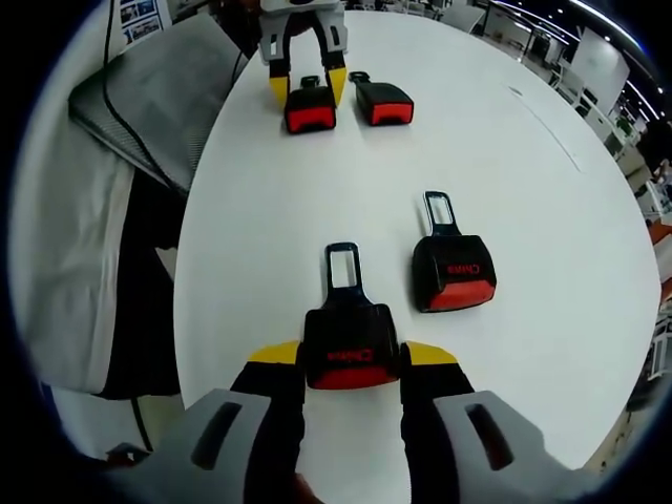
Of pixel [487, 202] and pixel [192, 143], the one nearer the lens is pixel [487, 202].
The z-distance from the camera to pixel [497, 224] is 17 centimeters.
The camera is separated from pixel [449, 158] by 21 centimeters.
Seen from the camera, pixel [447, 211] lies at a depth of 17 centimeters.
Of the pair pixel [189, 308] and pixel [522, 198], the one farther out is pixel [522, 198].
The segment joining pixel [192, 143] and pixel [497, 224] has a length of 36 centimeters.
